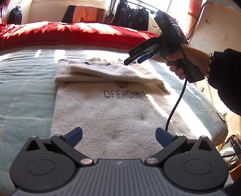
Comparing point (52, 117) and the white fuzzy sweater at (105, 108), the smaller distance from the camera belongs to point (52, 117).
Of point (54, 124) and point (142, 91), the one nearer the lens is point (54, 124).
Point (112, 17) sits 1545 millimetres from the camera.
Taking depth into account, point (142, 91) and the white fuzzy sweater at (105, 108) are 172 millimetres apart.
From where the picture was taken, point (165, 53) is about 236 millimetres away.
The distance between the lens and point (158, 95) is 406 millimetres.
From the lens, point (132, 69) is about 446 millimetres away.
